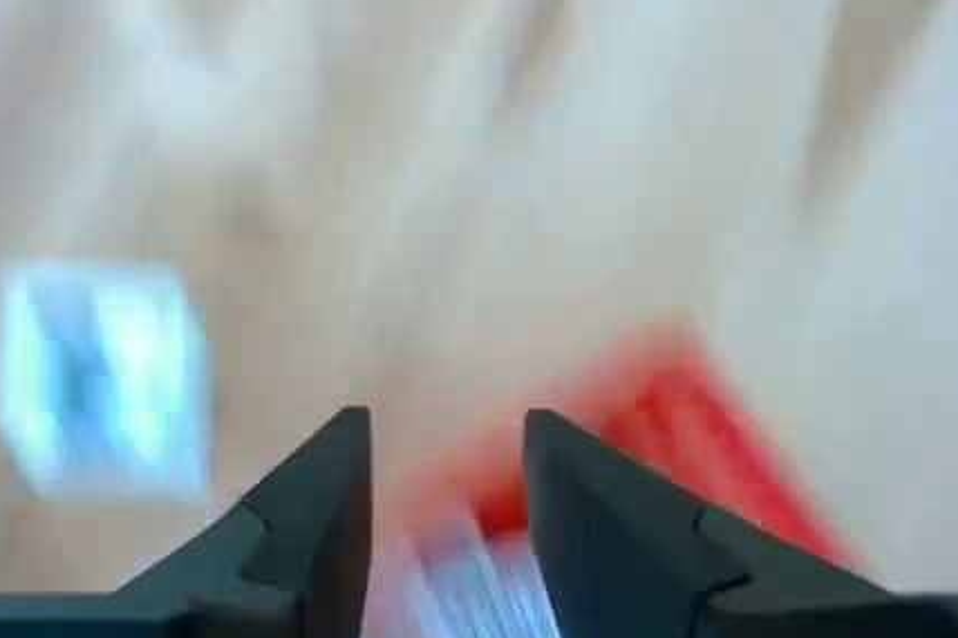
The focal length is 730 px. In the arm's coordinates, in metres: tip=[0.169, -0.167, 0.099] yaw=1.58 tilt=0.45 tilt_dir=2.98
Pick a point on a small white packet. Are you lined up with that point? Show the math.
Small white packet: pixel (99, 361)
Spot straight below the gripper: (398, 420)
Error right in the image ≈ -0.089 m
Error up in the image ≈ 0.018 m
Image right, in the arm's axes = (cos(yaw), sin(yaw)) = (cos(1.58), sin(1.58)) = (-0.009, 1.000)
Image up, in the arm's axes = (-sin(yaw), cos(yaw)) = (-1.000, -0.009)
Move = error right × image right + error up × image up = -0.089 × (-0.009, 1.000) + 0.018 × (-1.000, -0.009) = (-0.017, -0.089) m
Goal = tip + move = (0.169, -0.167) + (-0.017, -0.089) = (0.152, -0.256) m
Length of the move = √((-0.017)² + (-0.089)²) = 0.091 m
Lined up (within 0.02 m)? 0.091 ≥ 0.02, so no
